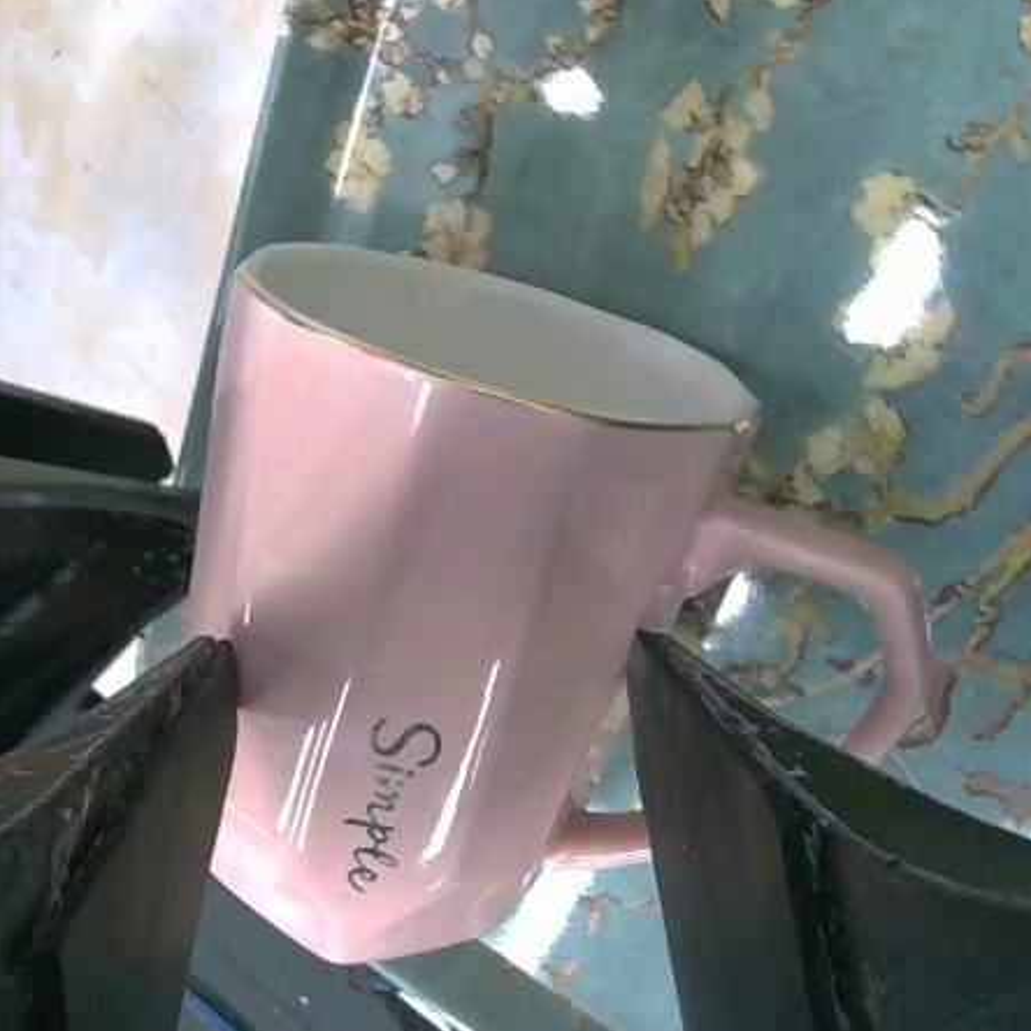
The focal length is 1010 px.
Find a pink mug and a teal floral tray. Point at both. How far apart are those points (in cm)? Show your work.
Pink mug: pixel (477, 442), depth ~ 12.8 cm
Teal floral tray: pixel (983, 186), depth ~ 16.0 cm
Difference across the image ~ 9.3 cm
Depth difference = 16.0 - 12.8 = 3.2 cm
Distance = sqrt(difference across the image**2 + depth difference**2) = sqrt(9.3**2 + 3.2**2) = 9.8 cm
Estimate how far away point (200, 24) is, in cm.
22.8
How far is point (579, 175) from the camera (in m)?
0.191
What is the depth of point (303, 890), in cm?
15.8
